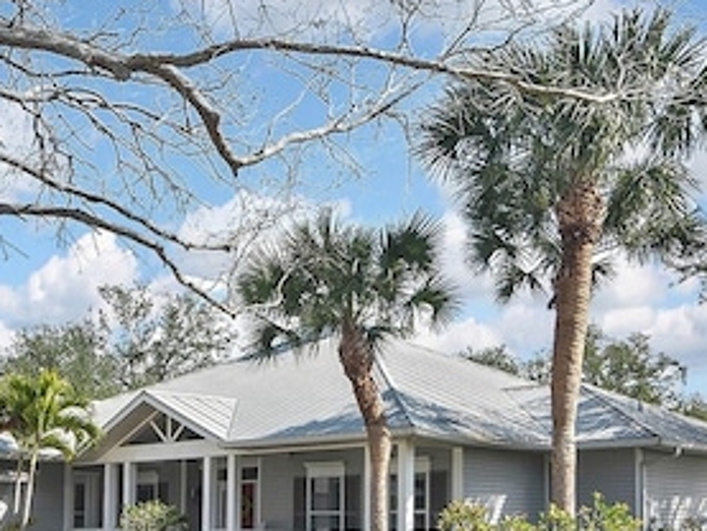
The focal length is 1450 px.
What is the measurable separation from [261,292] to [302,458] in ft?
60.4

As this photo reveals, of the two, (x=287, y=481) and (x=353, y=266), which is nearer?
(x=353, y=266)

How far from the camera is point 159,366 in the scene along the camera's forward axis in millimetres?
50879

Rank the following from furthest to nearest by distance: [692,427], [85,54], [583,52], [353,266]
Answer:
[692,427] > [353,266] > [583,52] > [85,54]

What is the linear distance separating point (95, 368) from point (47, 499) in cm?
2282

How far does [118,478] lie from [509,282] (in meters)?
11.0

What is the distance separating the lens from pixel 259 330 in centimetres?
2094

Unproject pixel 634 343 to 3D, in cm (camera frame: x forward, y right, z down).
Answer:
(5452, 1027, 284)

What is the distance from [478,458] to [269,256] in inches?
657

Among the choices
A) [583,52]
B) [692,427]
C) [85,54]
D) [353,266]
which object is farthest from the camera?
[692,427]

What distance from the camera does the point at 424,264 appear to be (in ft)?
69.8

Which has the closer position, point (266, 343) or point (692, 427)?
point (266, 343)

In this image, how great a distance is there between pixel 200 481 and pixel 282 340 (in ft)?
25.3

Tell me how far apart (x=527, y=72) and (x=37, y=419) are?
21009 millimetres

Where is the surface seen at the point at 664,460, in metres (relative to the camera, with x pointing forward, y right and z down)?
(24.76, 5.15, 3.24)

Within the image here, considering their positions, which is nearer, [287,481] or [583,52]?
[583,52]

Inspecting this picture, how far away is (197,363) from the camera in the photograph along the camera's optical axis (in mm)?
50392

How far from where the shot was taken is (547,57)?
25.2 ft

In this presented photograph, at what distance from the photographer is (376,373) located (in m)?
25.2

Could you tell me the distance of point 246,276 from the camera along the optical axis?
729 centimetres

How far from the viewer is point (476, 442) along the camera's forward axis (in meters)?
23.0

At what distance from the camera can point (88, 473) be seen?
30.0m

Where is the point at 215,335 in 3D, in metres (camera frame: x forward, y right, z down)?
(50.04, -4.77, 2.43)
